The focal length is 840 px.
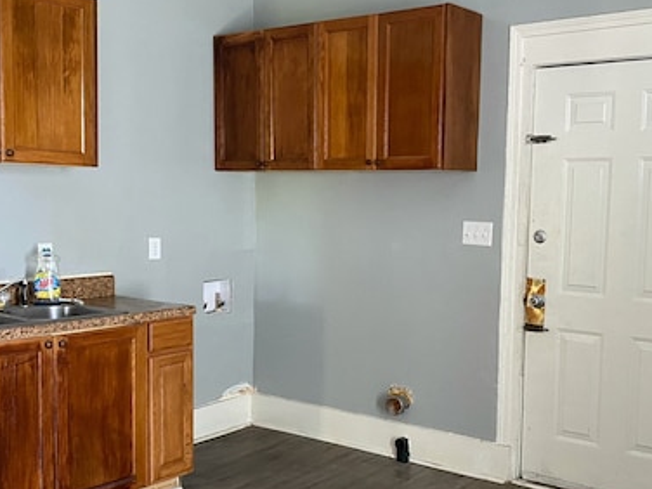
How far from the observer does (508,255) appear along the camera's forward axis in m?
3.90

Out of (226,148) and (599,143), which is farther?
(226,148)

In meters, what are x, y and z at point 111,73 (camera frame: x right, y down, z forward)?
(-1.04, -0.83, 4.15)

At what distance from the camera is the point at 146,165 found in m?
4.34

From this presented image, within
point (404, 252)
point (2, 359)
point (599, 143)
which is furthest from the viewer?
point (404, 252)

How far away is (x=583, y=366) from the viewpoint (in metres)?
3.71

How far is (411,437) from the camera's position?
168 inches

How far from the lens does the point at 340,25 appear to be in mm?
4056

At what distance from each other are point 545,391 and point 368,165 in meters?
1.35

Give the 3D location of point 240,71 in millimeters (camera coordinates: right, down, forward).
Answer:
(-454, -915, 4525)

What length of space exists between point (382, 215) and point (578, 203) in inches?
42.2

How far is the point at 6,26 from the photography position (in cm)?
334

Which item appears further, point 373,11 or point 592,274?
point 373,11

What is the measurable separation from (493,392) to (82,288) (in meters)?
2.02

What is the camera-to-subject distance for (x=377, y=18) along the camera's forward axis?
3927mm

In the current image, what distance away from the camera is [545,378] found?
3.84 metres

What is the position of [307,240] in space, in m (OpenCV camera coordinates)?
(-0.10, -0.02, 4.70)

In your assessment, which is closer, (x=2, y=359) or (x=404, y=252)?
(x=2, y=359)

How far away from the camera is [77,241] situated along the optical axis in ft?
13.2

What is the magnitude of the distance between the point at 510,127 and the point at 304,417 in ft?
6.54

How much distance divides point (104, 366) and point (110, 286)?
33.7 inches

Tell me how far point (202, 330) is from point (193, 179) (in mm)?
831

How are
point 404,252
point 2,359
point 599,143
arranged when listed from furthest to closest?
point 404,252, point 599,143, point 2,359
